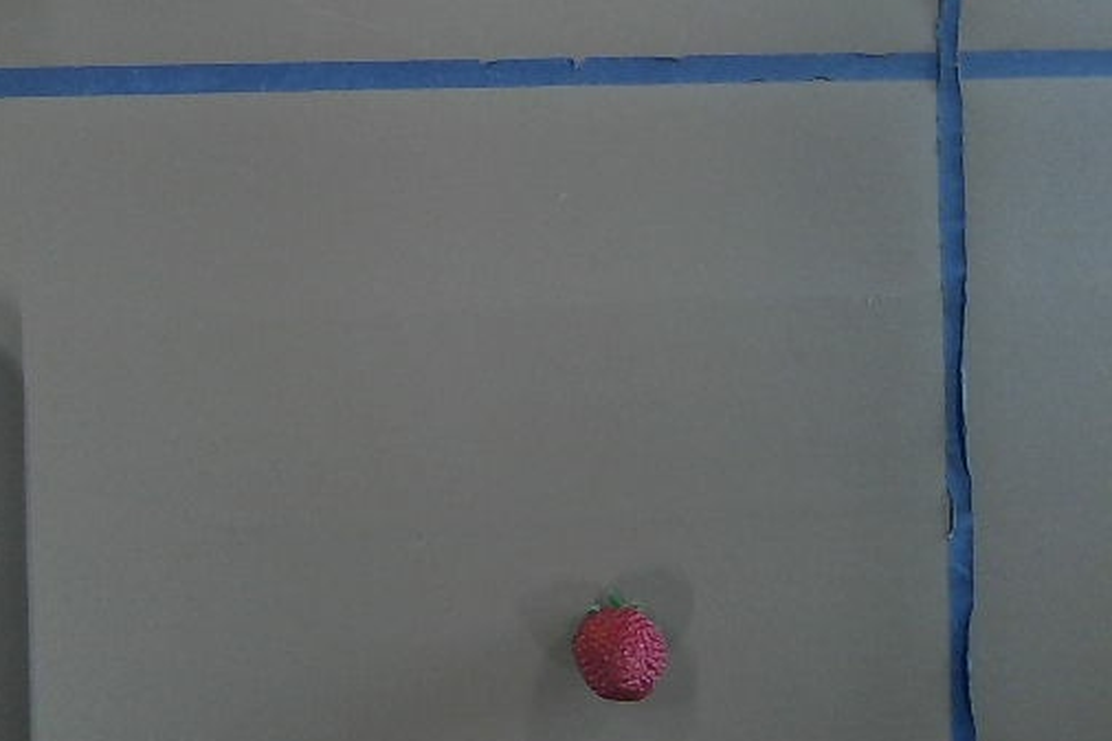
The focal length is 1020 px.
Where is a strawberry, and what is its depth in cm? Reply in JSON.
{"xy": [620, 654], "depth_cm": 32.7}
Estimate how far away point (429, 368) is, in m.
0.350
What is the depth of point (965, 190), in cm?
36.3
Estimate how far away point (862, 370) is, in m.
0.362
